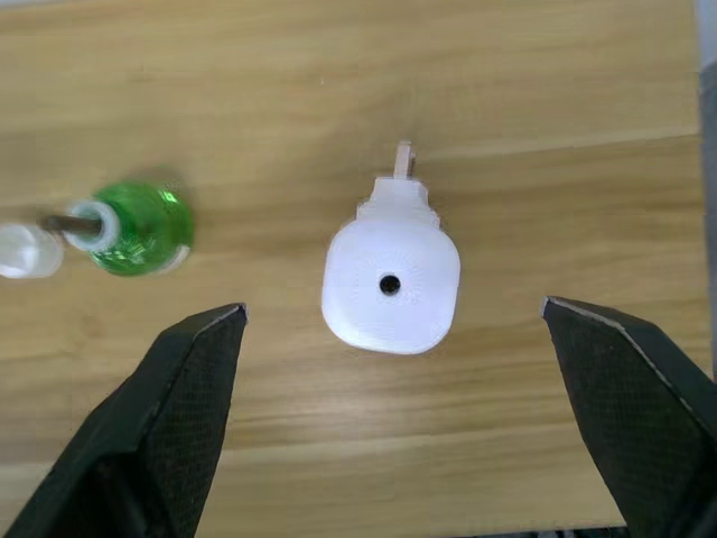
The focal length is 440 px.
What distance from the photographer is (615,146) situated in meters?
0.186

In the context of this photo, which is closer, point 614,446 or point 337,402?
point 614,446

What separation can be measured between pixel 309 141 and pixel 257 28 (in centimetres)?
5.7

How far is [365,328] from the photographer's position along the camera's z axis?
143 millimetres

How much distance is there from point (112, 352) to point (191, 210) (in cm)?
7.9

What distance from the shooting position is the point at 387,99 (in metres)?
0.193

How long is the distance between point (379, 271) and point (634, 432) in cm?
8.4

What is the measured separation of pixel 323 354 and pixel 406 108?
11.7 cm

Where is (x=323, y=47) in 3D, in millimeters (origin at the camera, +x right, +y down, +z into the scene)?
(-17, -98, 192)

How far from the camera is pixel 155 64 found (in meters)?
0.197

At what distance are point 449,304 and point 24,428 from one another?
0.705 feet

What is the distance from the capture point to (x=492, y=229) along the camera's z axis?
19.0cm

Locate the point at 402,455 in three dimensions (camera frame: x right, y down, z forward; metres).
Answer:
(0.019, 0.087, 0.206)

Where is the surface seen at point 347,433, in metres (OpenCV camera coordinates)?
(-0.007, 0.076, 0.205)

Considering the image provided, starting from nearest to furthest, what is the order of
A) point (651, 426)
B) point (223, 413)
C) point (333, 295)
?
point (651, 426), point (223, 413), point (333, 295)

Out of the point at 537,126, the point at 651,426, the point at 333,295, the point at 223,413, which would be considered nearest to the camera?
the point at 651,426

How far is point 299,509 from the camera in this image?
21.1cm

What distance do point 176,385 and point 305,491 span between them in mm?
170

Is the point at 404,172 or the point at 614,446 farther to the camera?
the point at 404,172

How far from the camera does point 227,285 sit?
7.91 inches

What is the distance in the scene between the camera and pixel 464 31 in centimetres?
18.8

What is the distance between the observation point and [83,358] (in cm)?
20.5

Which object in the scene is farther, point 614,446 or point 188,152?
point 188,152
